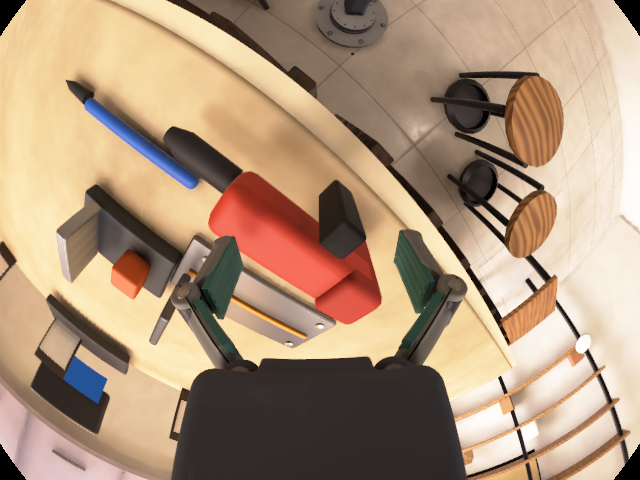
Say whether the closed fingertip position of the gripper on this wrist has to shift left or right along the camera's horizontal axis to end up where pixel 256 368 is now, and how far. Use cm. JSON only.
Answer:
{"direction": "left", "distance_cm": 1.9}

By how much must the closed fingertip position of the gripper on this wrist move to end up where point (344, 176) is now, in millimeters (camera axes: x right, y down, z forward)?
(29, -76, 113)

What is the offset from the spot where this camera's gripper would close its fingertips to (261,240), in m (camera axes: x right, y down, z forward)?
(-0.041, -0.005, 0.028)

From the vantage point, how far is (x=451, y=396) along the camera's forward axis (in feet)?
2.898

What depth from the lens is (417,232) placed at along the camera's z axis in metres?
0.124

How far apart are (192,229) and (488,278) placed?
7.796 ft

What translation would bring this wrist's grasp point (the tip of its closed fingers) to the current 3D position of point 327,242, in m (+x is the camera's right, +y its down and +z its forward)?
(0.006, -0.004, -0.010)

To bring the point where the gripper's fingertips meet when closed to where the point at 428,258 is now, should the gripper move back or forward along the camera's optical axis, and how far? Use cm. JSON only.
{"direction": "back", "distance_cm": 3.2}

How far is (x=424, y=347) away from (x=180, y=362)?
2.524 ft

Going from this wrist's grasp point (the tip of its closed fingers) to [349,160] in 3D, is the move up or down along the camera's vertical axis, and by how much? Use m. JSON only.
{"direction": "up", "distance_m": 0.096}

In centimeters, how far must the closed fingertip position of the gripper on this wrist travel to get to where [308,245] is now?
3.5

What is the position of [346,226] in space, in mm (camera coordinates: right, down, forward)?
(14, -7, 121)

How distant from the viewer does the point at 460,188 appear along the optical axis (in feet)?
3.862

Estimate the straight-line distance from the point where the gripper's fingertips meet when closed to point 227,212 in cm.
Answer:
6.9

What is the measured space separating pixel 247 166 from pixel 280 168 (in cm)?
3.8

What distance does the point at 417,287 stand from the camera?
0.338 feet

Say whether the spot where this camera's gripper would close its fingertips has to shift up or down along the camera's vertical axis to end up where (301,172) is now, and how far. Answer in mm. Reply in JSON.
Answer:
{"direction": "up", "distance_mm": 80}

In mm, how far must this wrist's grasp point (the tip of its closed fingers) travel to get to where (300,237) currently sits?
35

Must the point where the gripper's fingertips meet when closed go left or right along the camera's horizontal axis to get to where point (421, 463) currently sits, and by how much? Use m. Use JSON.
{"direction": "right", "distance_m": 0.023}

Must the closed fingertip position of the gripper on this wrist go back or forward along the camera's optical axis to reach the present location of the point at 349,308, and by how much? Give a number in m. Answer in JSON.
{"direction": "forward", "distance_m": 0.057}
